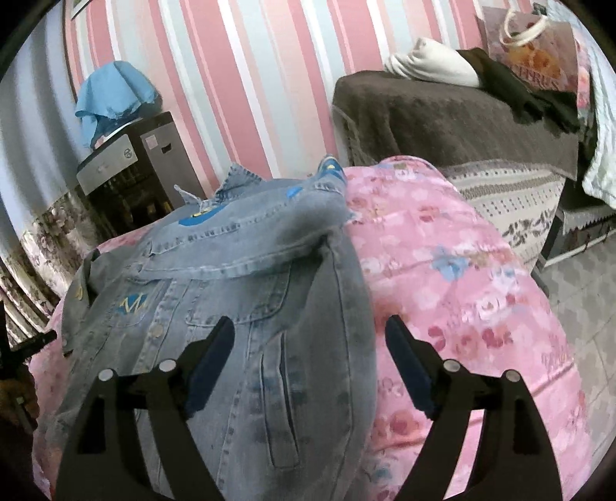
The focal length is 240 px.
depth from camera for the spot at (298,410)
approximately 5.3 in

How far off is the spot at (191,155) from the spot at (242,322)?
approximately 36.6 in

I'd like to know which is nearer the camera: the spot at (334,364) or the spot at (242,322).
the spot at (334,364)

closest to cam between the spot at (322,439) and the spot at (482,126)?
the spot at (322,439)

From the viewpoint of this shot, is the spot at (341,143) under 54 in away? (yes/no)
yes

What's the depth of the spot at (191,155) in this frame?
approximately 34.4 in

